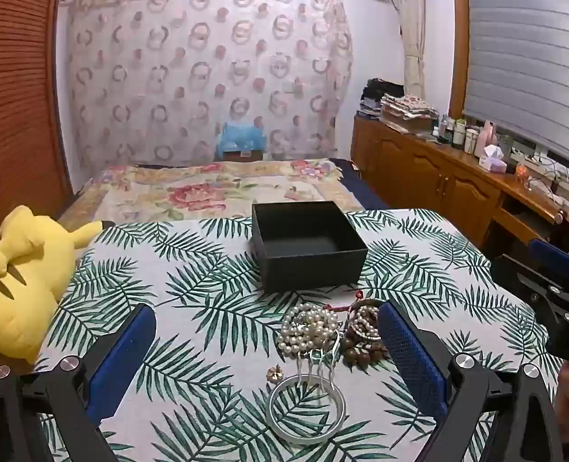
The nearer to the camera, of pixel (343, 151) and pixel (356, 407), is pixel (356, 407).
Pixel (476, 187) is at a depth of 1161 millimeters.
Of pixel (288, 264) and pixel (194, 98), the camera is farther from pixel (194, 98).
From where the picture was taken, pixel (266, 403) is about 213 millimeters away.
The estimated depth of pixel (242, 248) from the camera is 406 millimeters.
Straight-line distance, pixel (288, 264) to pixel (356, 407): 172 millimeters.
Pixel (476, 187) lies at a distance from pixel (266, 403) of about 1432 millimeters.
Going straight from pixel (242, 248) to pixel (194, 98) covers 1894 millimeters.
